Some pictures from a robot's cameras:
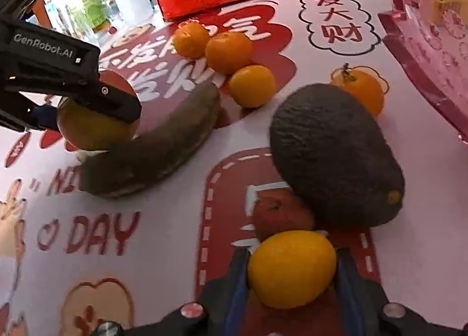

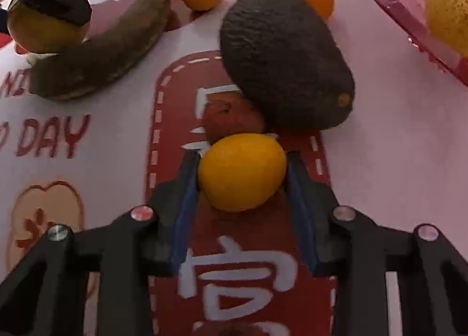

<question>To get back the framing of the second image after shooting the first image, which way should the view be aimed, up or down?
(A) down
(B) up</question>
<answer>A</answer>
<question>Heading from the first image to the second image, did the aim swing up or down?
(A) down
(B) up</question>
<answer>A</answer>
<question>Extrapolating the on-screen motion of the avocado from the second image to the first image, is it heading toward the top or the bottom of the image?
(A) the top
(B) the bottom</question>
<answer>B</answer>
